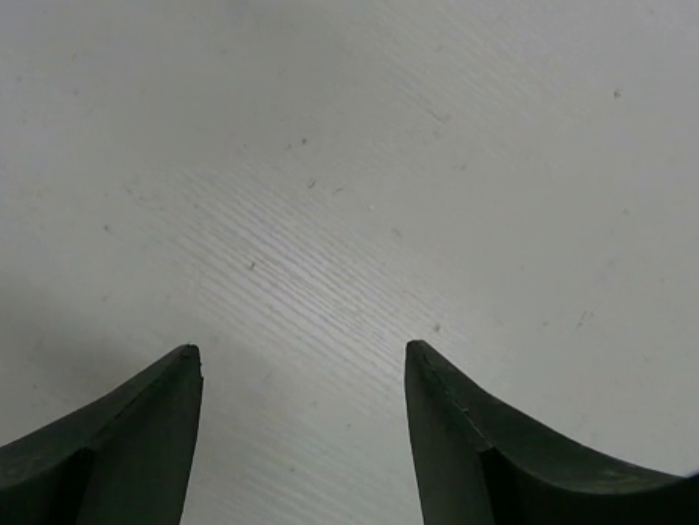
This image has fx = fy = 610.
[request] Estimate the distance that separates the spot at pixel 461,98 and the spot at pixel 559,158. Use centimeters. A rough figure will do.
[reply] Approximately 6 centimetres.
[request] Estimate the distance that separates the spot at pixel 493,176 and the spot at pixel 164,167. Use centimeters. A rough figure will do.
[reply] Approximately 15 centimetres.
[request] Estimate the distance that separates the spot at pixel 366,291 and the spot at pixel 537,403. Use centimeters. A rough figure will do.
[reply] Approximately 10 centimetres.
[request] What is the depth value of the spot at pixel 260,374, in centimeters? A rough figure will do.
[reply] I'd say 25 centimetres.
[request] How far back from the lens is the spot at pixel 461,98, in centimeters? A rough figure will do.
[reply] It's about 29 centimetres away.
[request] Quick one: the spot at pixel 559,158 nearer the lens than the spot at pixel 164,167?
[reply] no
